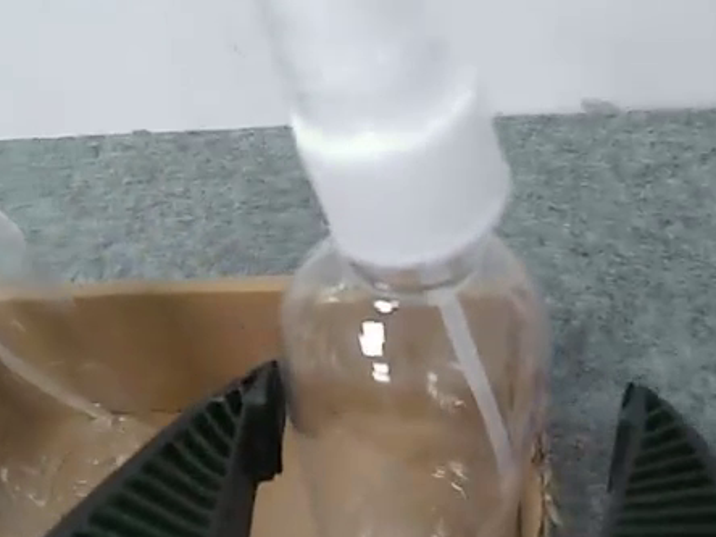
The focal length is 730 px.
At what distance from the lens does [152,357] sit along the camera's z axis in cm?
20.8

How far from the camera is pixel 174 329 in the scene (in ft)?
0.658

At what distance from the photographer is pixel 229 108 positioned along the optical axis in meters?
0.320

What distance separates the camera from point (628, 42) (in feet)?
0.890

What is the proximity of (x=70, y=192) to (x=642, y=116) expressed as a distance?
9.57 inches

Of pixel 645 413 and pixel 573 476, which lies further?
pixel 573 476

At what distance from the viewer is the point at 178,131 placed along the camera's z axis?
1.082 feet

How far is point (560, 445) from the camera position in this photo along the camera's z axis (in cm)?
19.2

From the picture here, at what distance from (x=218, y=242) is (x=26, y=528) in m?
0.120

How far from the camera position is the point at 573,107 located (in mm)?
290

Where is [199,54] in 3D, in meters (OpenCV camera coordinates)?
(-0.067, -0.090, 0.305)

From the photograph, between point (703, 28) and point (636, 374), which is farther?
point (703, 28)

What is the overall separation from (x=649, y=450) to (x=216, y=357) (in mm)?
131

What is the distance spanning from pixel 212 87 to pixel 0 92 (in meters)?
0.105

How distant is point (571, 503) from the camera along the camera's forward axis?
18.1 centimetres

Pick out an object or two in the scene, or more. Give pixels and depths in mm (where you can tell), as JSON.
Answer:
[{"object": "cardboard box", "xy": [123, 328], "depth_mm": 201}, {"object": "bottle", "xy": [397, 344]}]

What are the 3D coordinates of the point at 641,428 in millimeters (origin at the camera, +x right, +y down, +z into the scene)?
(42, 24, 109)
